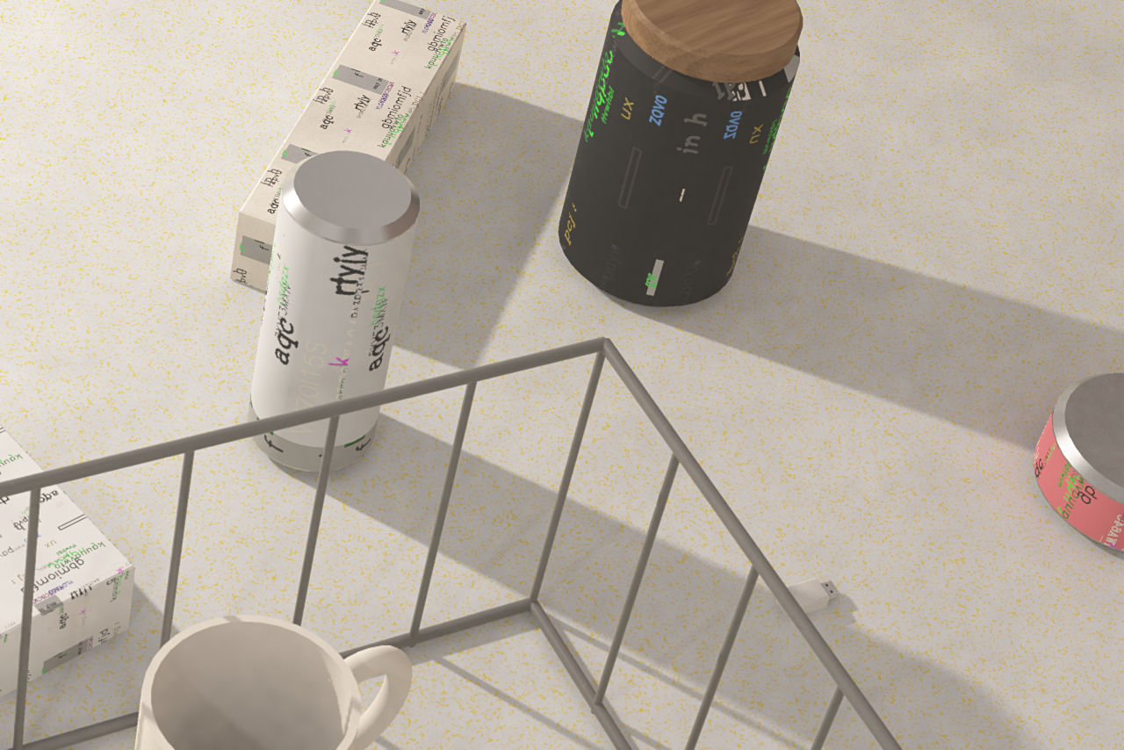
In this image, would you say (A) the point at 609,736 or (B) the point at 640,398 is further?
(A) the point at 609,736

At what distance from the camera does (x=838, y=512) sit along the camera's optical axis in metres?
1.095

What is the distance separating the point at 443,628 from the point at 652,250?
0.724 feet

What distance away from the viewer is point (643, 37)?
107.6 centimetres

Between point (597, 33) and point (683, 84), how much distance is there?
0.239 meters

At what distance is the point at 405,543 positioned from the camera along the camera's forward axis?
1.036 meters

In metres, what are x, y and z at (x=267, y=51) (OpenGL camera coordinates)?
(-0.142, 0.157, -1.244)

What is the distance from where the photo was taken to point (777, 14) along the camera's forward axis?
1092 millimetres

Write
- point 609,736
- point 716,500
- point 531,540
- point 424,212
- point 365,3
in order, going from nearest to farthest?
point 716,500
point 609,736
point 531,540
point 424,212
point 365,3

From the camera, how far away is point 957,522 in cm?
110.4

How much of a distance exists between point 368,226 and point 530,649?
0.180 meters

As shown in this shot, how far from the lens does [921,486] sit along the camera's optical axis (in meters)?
1.116

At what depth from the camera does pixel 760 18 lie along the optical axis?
3.569 ft

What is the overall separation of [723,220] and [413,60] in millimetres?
173

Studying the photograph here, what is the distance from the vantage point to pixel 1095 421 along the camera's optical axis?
43.85 inches

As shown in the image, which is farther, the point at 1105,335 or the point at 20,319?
the point at 1105,335

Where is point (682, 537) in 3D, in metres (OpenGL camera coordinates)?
(0.050, -0.068, -1.067)
